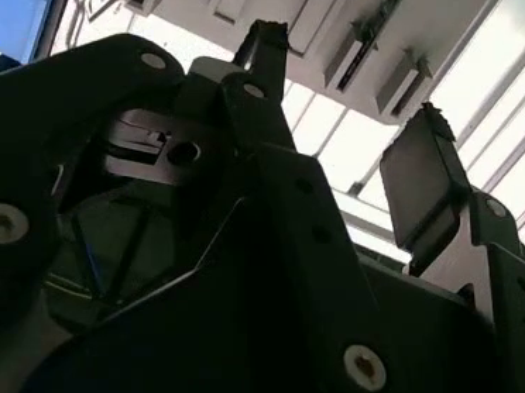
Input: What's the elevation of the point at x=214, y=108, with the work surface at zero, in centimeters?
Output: 21.2 centimetres.
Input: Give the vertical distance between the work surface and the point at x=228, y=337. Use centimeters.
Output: 26.1 centimetres.
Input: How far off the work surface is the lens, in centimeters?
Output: 30.8 centimetres.
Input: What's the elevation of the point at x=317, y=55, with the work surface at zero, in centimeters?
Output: 0.0 centimetres.
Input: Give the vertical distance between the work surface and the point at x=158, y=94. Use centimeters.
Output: 21.9 centimetres.
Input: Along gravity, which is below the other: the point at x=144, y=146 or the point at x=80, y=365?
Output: The point at x=144, y=146.
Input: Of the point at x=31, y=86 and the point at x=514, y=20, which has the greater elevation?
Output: The point at x=31, y=86.
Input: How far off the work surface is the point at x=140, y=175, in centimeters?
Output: 22.2 centimetres.
